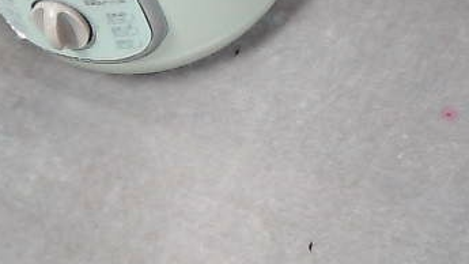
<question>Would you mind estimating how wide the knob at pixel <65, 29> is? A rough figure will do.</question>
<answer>0.04 meters.</answer>
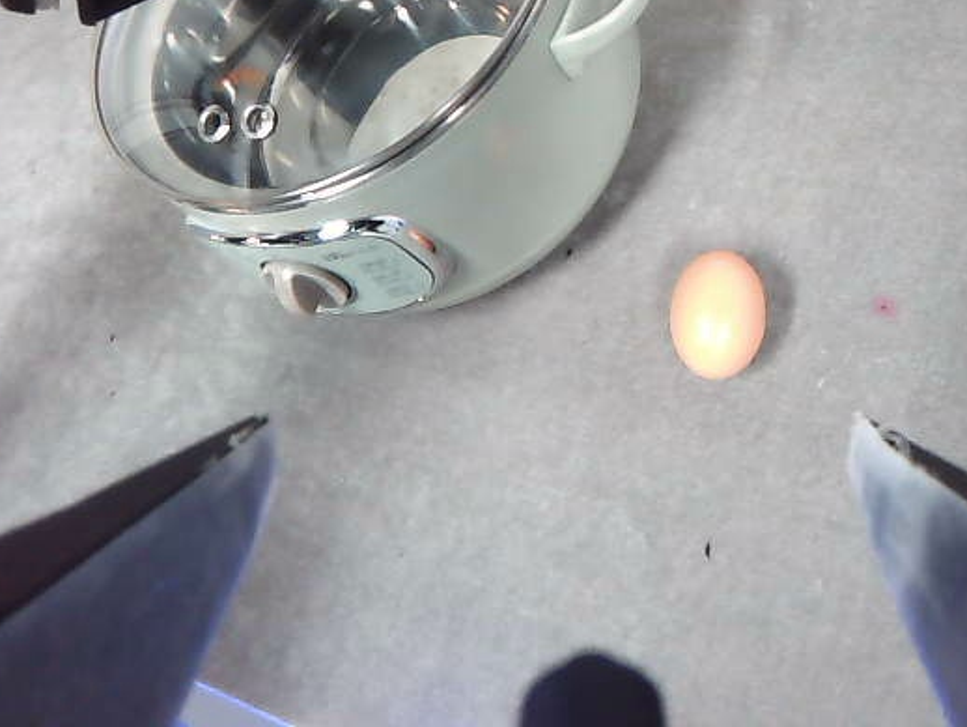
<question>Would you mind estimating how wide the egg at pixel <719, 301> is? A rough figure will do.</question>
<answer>0.04 meters.</answer>
